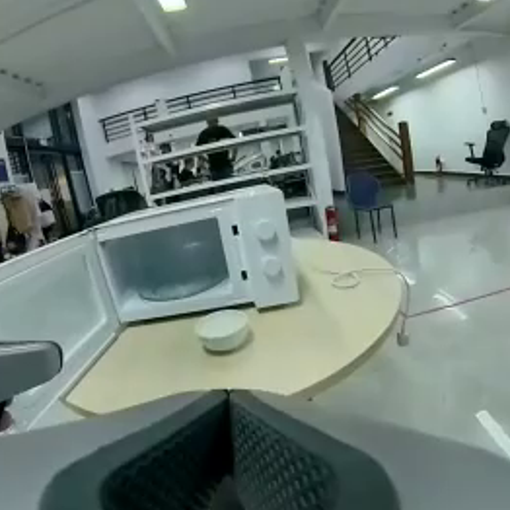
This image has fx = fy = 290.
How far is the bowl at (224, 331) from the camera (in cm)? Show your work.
True size: about 10.0 cm
Edge pixels: (195, 331), (250, 331)
Size in the image = 250 - 195 = 55 px
Distance from the camera = focal length * true size / size in the image = 290 * 10.0 / 55 = 52.7 cm
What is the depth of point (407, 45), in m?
4.13
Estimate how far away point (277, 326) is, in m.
0.58
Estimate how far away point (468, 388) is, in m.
1.07
